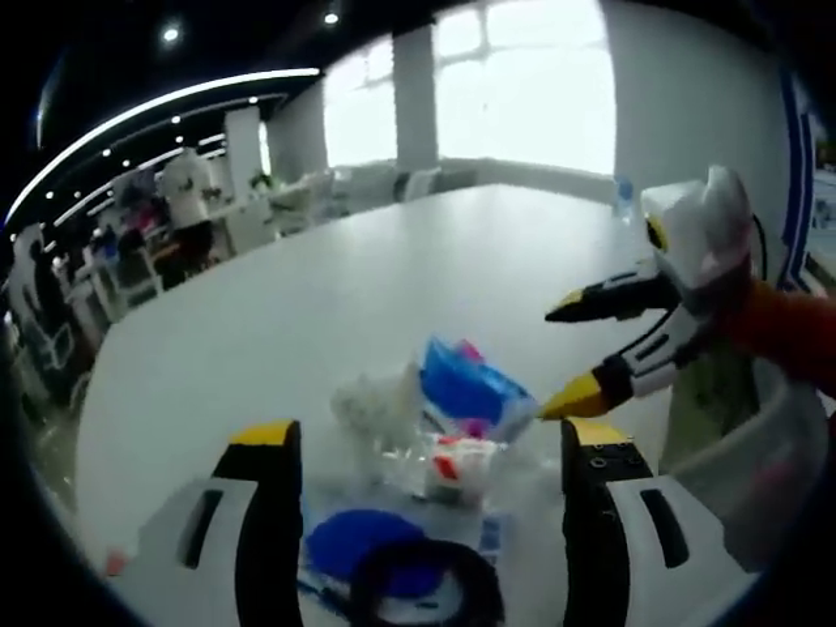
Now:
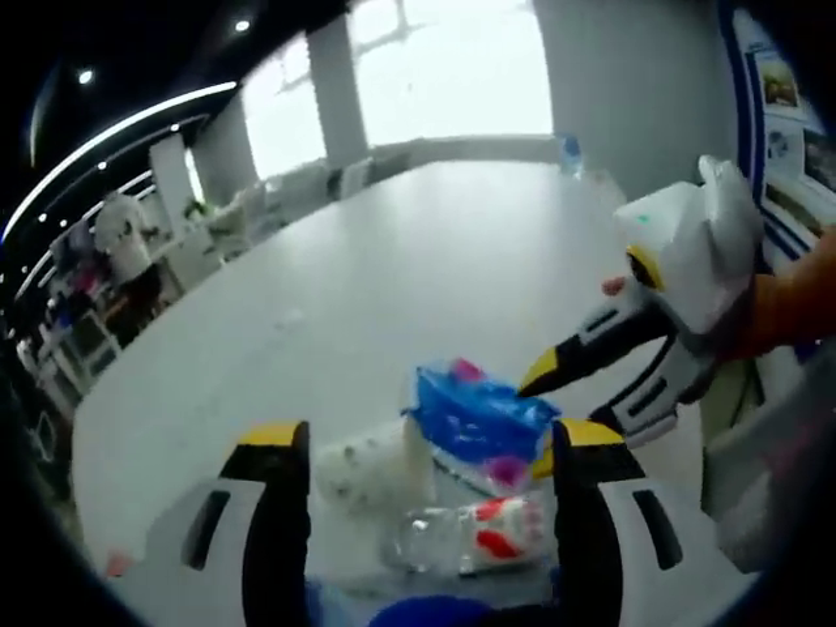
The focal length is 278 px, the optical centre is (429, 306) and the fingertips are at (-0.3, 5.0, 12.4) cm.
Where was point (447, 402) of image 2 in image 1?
[447, 371]
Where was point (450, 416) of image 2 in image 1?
[447, 381]
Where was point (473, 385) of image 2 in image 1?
[471, 363]
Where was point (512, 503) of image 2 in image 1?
[467, 441]
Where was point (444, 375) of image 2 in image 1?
[450, 350]
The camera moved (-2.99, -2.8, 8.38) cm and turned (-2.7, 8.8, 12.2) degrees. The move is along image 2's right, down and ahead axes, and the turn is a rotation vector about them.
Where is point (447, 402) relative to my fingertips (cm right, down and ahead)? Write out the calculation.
Match in image 1: (447, 371)
Lens distortion: too large to triangulate
Estimated depth ~ 22.8 cm
Right of the camera ~ 1.5 cm
Down from the camera ~ 8.3 cm
Offset = (right, down, depth) - fingertips = (1.5, 8.3, 22.8) - (-0.3, 5.0, 12.4) = (1.8, 3.3, 10.4) cm
Between the fingers? no
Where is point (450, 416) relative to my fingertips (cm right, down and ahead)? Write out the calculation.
Match in image 1: (447, 381)
Lens distortion: too large to triangulate
Estimated depth ~ 22.4 cm
Right of the camera ~ 1.7 cm
Down from the camera ~ 9.4 cm
Offset = (right, down, depth) - fingertips = (1.7, 9.4, 22.4) - (-0.3, 5.0, 12.4) = (2.0, 4.4, 10.0) cm
Between the fingers? no
